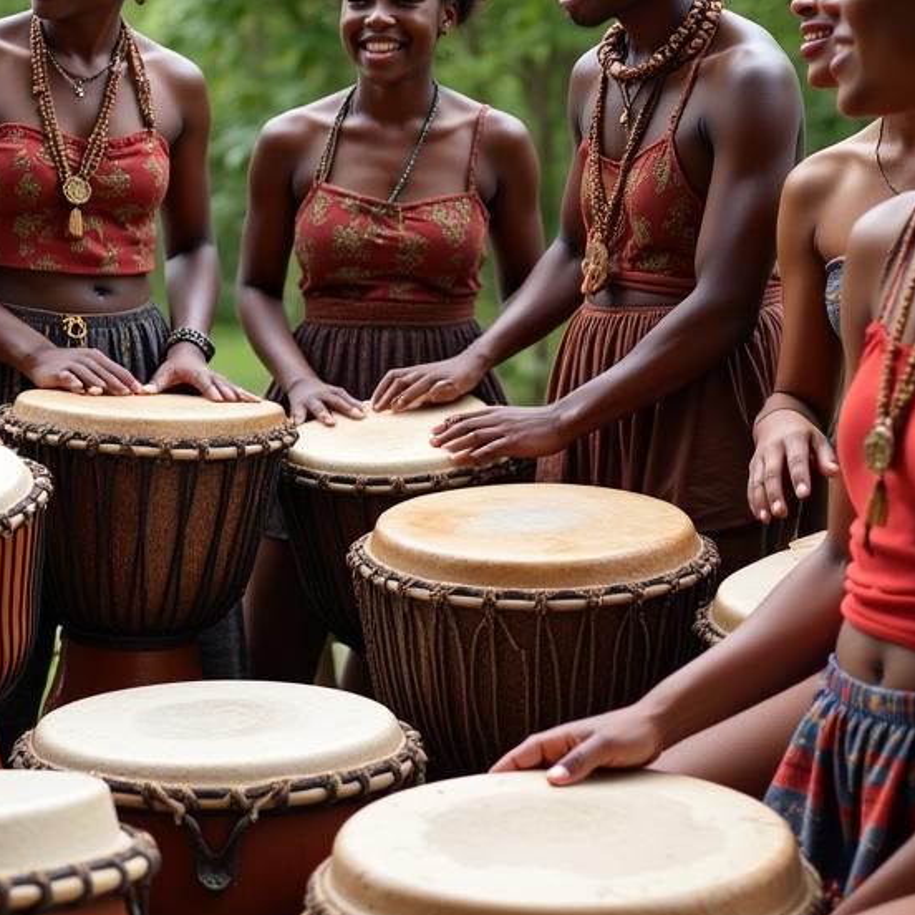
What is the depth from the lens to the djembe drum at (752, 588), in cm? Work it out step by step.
Edge pixels: (707, 644), (822, 531)
Actual span across the view ≈ 28.8 cm
Span in the image = √((822 - 707)² + (644 - 531)²) = 161 px
Focal length ≈ 1900 px
Depth = focal length · actual span / span in the image = 1900 · 28.8 / 161 = 339.9 cm
